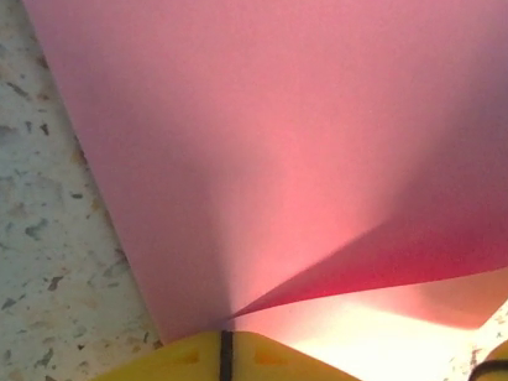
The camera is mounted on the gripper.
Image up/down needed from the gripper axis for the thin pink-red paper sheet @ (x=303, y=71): up
